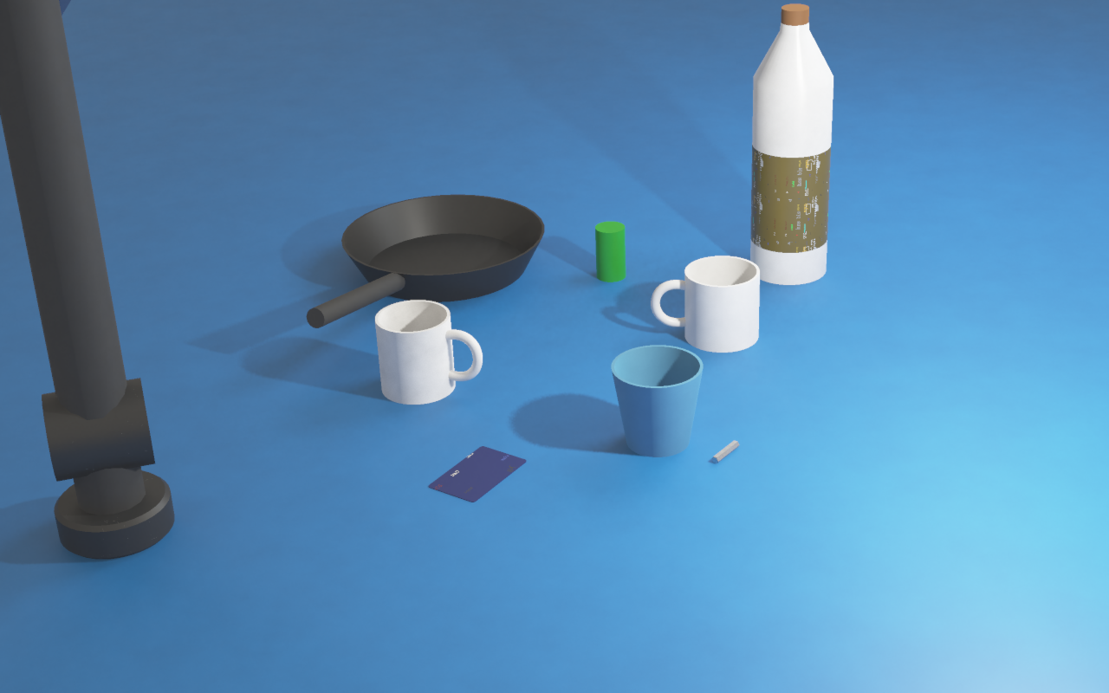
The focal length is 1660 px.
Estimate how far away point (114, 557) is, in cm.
145.4
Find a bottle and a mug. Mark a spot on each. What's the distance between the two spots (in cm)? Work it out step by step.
Bottle: at (791, 155), depth ≈ 183.0 cm
Mug: at (420, 352), depth ≈ 165.8 cm
Difference in the image plane ≈ 45.0 cm
Depth difference = 183.0 - 165.8 = 17.2 cm
Total distance = √(difference in the image plane² + depth difference²) = √(45.0² + 17.2²) = 48.2 cm
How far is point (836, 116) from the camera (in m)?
2.400
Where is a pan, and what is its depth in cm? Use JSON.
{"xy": [435, 249], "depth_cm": 202.2}
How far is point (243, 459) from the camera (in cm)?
160.0
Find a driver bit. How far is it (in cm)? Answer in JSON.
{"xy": [725, 451], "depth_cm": 156.6}
